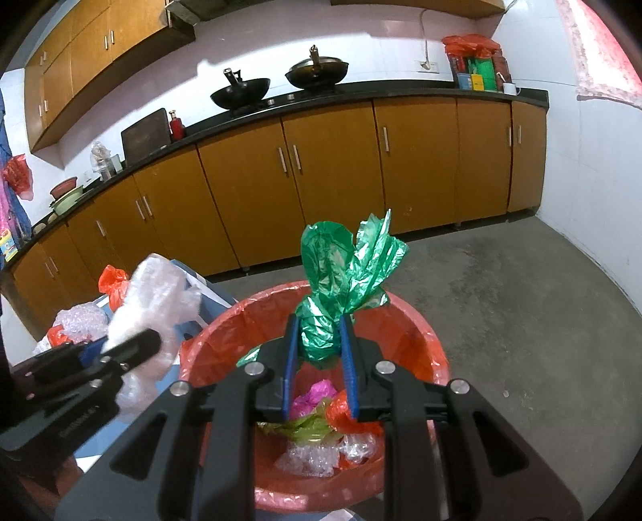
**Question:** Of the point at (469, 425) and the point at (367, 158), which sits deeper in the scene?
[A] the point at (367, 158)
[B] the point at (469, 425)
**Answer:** [A] the point at (367, 158)

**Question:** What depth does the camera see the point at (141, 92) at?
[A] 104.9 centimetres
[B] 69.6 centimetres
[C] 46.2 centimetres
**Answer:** [A] 104.9 centimetres

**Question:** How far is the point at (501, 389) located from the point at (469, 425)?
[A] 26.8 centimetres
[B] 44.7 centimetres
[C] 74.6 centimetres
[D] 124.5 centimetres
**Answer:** [C] 74.6 centimetres

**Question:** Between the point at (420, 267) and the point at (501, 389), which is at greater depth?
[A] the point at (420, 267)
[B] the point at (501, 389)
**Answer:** [A] the point at (420, 267)

